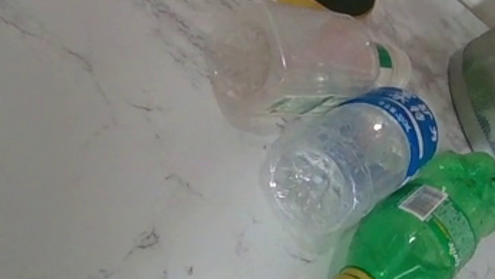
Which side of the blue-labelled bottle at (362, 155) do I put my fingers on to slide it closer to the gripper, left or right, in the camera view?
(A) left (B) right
(B)
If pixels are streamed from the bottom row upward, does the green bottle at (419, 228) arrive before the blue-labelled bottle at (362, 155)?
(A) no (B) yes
(B)
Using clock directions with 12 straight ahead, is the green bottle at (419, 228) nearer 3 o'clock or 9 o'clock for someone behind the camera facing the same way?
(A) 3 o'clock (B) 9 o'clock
(A)
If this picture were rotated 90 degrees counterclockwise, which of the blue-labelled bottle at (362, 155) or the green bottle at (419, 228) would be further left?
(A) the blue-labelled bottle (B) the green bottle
(A)
